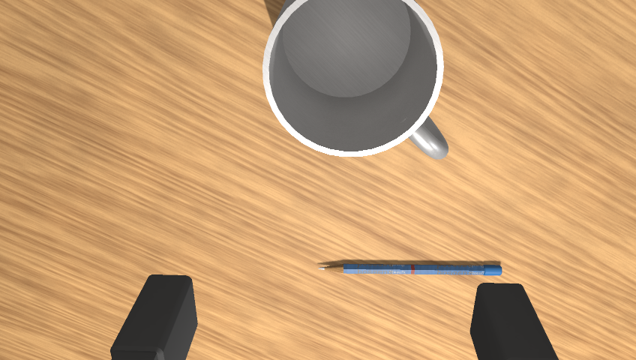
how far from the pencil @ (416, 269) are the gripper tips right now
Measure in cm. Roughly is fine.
30 cm

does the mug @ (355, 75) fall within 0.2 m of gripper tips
no

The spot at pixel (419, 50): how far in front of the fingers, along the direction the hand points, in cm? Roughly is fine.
21 cm

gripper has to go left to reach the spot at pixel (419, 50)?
no

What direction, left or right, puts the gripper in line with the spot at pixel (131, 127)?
left

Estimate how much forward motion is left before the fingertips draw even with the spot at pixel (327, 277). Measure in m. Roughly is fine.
0.25 m

